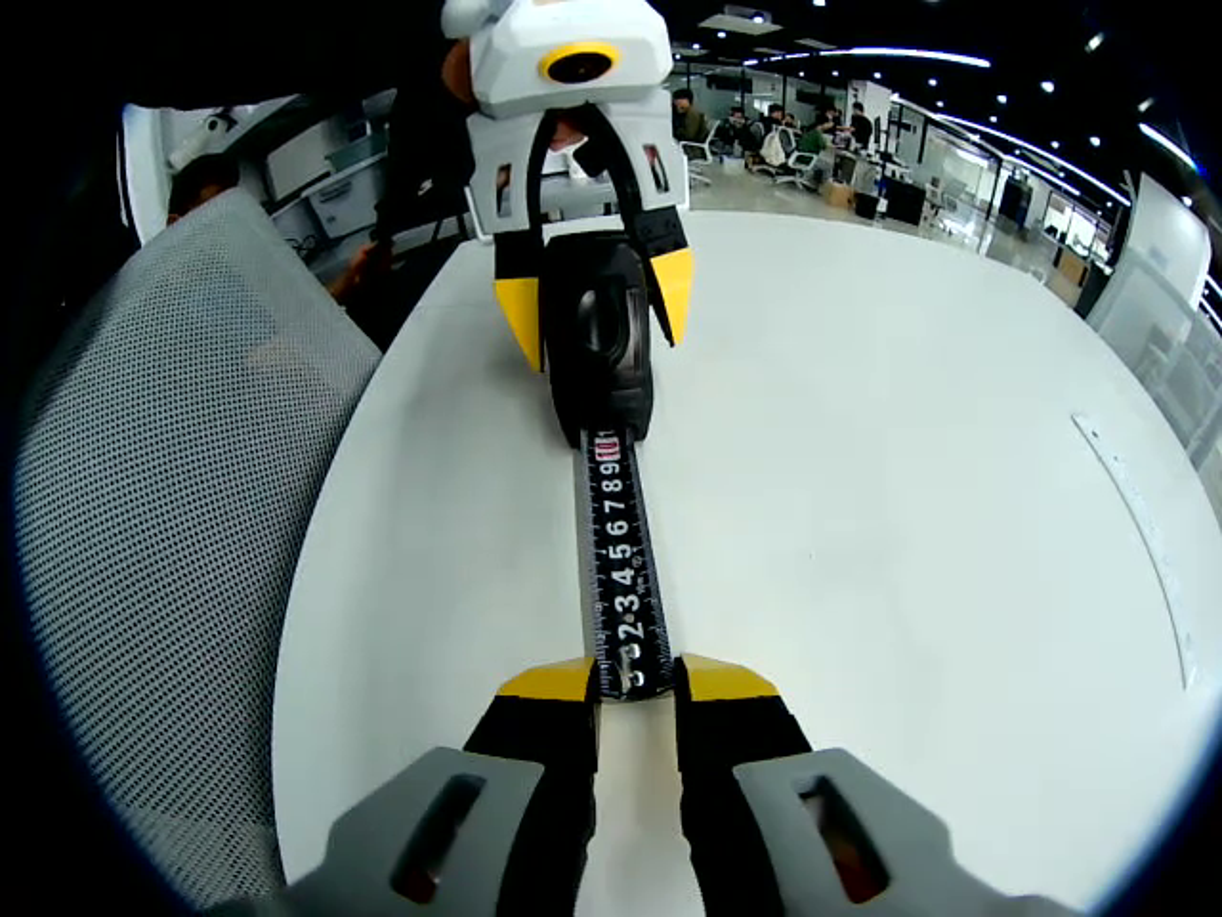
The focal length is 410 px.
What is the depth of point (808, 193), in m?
3.456
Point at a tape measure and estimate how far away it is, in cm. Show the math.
Position in the image: (625, 597)
Edge pixels: (588, 568), (652, 559)
Size in pixels = √((652 - 588)² + (568 - 559)²) = 65 px
Actual size ≈ 2.2 cm
Depth = focal length · actual size / size in pixels = 410 · 2.2 / 65 = 13.9 cm
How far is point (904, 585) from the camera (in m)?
0.134
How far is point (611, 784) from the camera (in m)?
0.100
